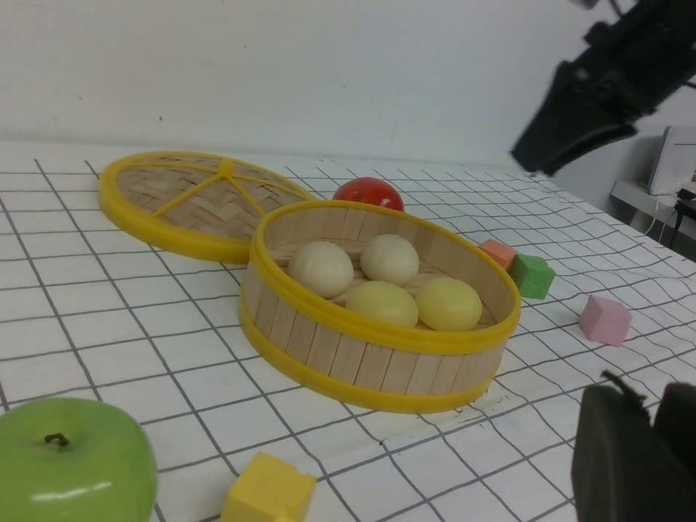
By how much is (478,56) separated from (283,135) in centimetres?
34.5

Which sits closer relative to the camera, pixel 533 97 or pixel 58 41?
pixel 58 41

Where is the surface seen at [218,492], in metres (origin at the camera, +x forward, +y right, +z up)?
(0.352, -0.068, -0.123)

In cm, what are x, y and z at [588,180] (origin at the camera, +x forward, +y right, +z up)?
(139.2, 51.9, 17.3)

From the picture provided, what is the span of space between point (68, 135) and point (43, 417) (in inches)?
20.52

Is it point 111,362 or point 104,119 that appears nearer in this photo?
point 111,362

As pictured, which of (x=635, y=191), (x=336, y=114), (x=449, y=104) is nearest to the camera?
(x=336, y=114)

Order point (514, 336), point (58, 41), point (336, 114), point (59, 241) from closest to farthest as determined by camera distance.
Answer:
1. point (59, 241)
2. point (514, 336)
3. point (58, 41)
4. point (336, 114)

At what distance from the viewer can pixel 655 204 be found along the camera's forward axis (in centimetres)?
139.2

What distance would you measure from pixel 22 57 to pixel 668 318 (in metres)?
0.737

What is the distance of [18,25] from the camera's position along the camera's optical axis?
2.128 ft

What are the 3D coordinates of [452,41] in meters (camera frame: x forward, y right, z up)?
(0.959, 0.153, 0.322)

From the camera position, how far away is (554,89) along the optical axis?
0.443 m

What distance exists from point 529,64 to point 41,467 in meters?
1.007

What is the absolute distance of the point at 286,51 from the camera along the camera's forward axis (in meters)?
0.820

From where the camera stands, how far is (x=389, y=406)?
451 millimetres

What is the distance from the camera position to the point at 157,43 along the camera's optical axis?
729 millimetres

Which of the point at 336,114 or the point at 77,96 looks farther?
the point at 336,114

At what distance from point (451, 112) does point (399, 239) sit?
53.3 cm

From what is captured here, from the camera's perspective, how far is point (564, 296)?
0.715 metres

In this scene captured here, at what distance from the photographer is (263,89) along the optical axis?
2.720 feet

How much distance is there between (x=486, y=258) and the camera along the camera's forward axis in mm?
577

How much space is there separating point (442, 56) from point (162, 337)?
673mm
